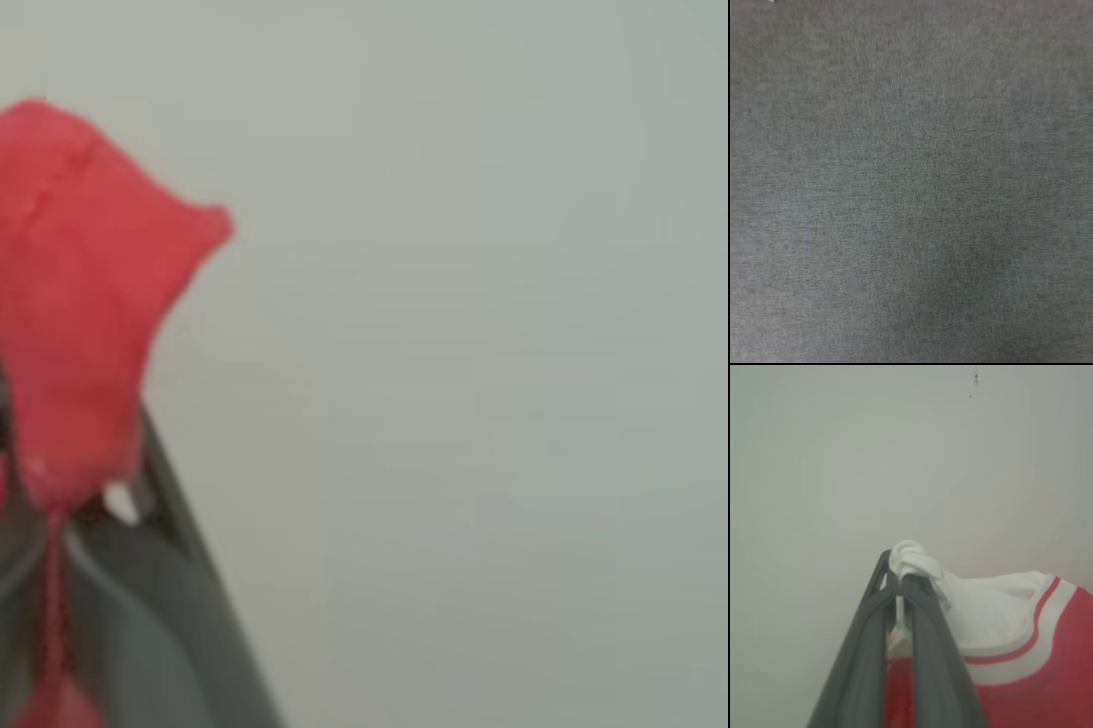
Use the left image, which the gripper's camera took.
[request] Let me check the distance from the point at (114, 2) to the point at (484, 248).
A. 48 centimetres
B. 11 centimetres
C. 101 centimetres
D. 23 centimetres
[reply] B
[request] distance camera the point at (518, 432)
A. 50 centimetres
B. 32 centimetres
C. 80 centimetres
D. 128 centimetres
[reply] B
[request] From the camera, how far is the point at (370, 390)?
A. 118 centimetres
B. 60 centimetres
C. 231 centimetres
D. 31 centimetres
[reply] D
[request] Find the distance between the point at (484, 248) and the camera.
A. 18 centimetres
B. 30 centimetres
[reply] B
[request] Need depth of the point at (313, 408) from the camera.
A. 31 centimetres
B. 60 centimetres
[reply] A
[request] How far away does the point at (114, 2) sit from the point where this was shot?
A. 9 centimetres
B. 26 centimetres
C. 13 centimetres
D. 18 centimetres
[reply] B
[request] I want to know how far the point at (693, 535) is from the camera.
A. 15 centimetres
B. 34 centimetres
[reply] B
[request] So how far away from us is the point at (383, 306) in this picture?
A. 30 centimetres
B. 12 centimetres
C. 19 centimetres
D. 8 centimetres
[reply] A
